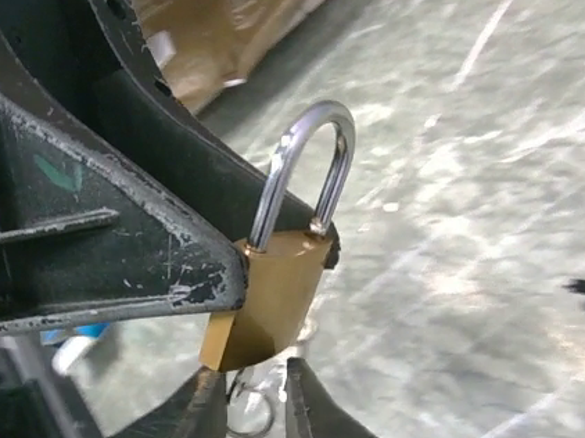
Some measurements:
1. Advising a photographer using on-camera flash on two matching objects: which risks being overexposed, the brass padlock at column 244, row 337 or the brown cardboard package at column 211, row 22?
the brass padlock
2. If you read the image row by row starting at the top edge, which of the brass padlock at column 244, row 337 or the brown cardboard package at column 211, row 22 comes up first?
the brown cardboard package
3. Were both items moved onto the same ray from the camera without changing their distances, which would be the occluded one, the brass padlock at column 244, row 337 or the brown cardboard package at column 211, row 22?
the brown cardboard package
